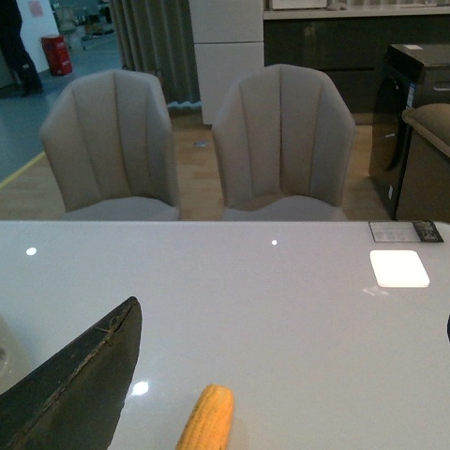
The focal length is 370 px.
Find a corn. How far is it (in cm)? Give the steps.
Pixel: (207, 419)
Edges: (189, 415), (232, 424)
Apparent size = √((232 − 189)² + (424 − 415)²) = 44 px
Real size ≈ 4.5 cm
Depth = focal length × real size / apparent size = 370 × 4.5 / 44 = 37.8 cm
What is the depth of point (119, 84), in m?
1.179
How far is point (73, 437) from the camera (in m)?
0.071
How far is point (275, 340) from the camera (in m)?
0.546
